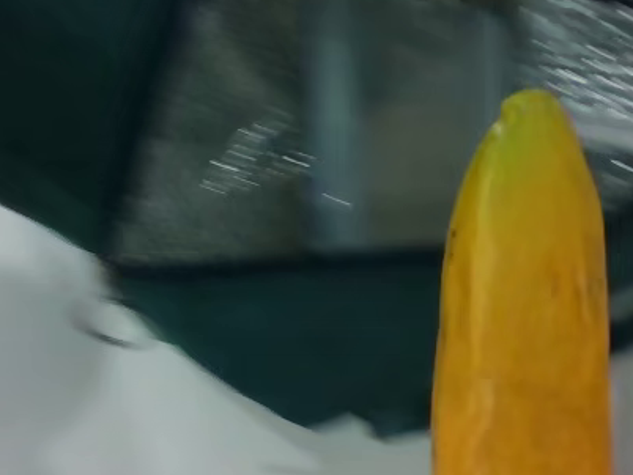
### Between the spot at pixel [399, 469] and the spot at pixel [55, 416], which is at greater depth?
spot at pixel [55, 416]

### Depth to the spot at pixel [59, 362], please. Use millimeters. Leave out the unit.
465

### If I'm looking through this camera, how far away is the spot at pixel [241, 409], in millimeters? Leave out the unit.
406

